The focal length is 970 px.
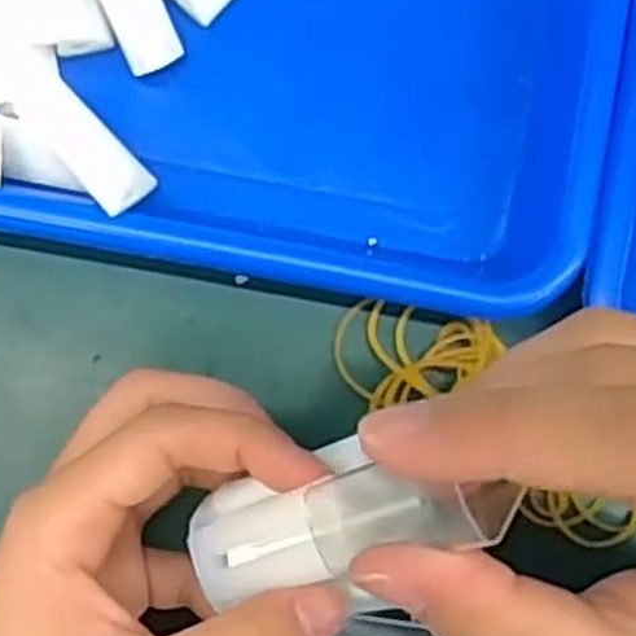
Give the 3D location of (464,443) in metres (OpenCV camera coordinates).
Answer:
(0.024, 0.021, 0.159)

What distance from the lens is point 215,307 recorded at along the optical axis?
321 mm

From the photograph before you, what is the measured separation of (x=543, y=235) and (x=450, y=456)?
0.566ft

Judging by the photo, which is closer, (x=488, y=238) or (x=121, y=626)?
(x=121, y=626)

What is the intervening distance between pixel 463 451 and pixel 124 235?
175mm

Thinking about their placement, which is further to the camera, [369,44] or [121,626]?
[369,44]

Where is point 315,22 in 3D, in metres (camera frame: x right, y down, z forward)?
(-0.002, -0.096, 0.332)

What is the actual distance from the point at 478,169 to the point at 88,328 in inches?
5.47

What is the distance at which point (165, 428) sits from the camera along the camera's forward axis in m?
0.229

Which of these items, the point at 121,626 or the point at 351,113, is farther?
the point at 351,113

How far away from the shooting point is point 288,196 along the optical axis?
0.325 metres

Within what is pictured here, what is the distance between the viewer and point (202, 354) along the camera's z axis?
31.9cm

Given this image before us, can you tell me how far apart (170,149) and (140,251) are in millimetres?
36

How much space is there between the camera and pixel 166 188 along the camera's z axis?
0.315 meters

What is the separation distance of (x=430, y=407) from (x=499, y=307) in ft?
0.509

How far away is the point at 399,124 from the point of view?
335 mm

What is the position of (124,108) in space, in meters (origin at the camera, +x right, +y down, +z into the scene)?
(-0.062, -0.067, 0.317)

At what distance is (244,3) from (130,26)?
4.0cm

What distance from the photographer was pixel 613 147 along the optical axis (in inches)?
12.45

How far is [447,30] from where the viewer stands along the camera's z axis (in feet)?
1.109

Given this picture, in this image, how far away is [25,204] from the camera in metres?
0.292
